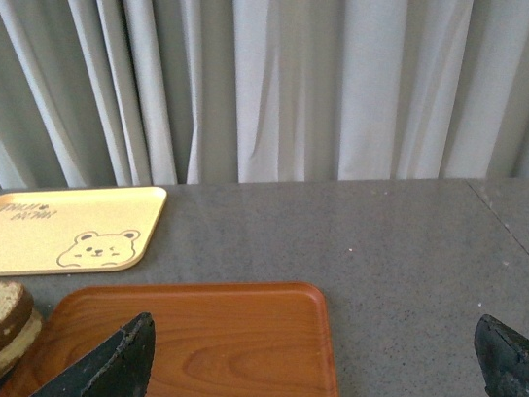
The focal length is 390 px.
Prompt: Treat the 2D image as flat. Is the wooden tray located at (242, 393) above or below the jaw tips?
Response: below

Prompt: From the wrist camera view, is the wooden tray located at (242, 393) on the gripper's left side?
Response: yes

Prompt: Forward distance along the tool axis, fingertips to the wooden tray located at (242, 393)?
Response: 157 mm

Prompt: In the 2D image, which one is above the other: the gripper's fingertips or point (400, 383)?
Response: the gripper's fingertips

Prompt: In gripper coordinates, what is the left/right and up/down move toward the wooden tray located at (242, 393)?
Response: 46 mm to the left; 228 mm down

